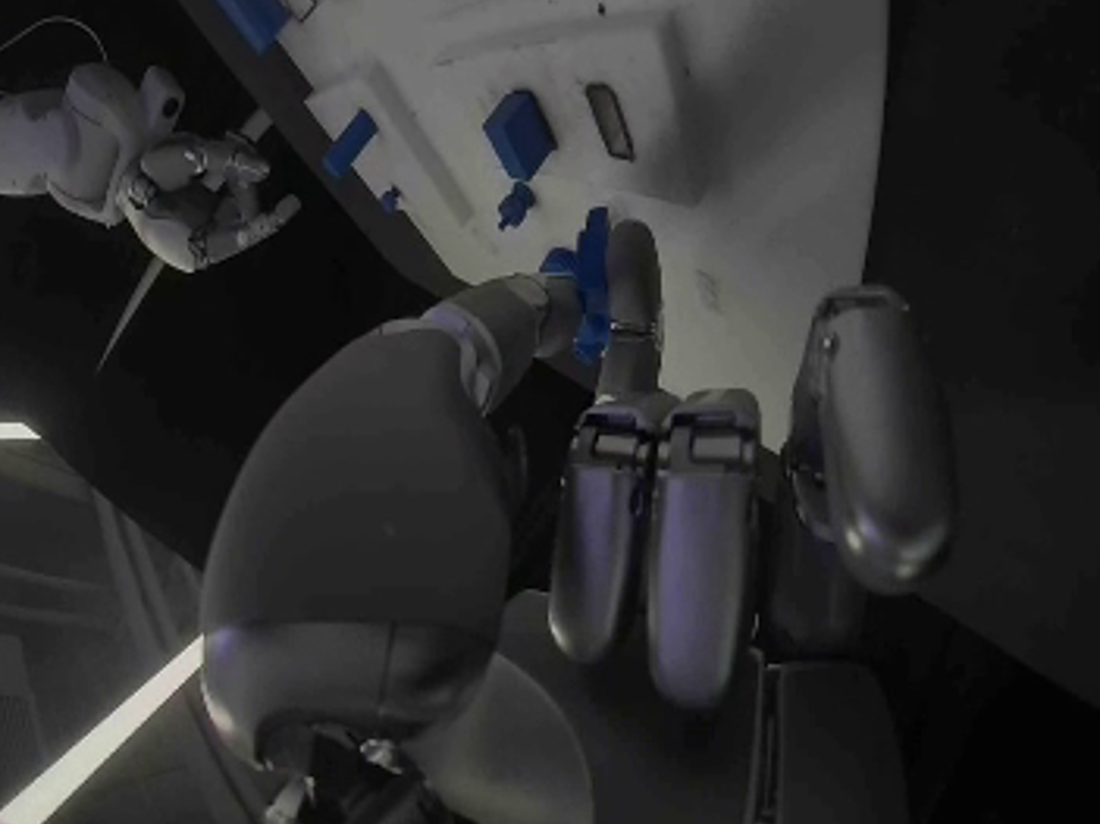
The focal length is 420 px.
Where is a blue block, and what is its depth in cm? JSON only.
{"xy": [518, 133], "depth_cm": 13.9}
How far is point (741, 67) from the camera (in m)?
0.089
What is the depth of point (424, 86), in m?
0.196
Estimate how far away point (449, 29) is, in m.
0.151
